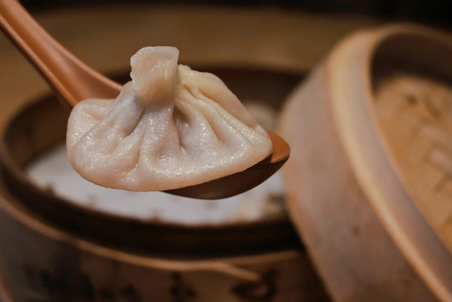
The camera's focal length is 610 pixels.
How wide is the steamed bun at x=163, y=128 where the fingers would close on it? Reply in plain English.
The steamed bun at x=163, y=128 is roughly 55 millimetres across.
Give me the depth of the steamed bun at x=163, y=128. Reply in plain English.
Along the camera's viewing axis, the steamed bun at x=163, y=128 is 172 millimetres out.
